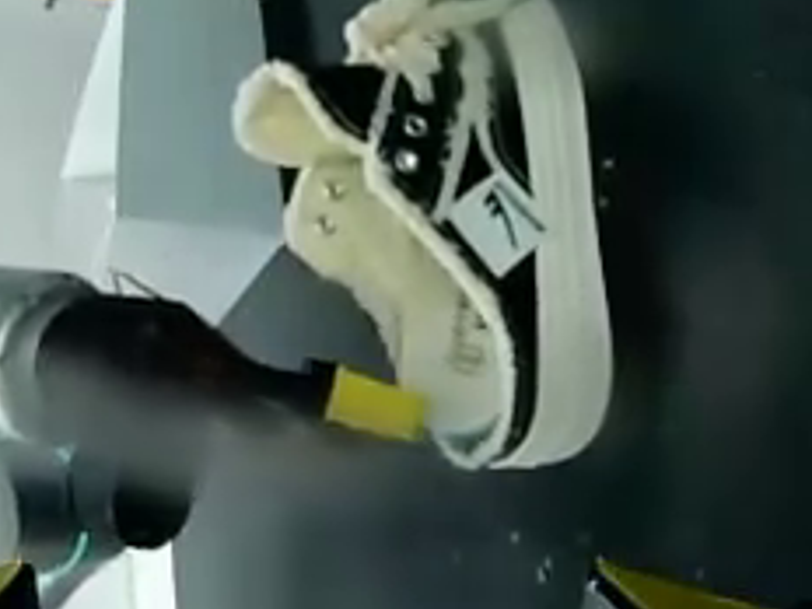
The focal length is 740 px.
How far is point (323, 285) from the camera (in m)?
0.53
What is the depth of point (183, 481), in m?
0.34
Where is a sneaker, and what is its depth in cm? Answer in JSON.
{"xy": [439, 152], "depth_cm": 28.6}
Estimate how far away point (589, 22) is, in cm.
30.1
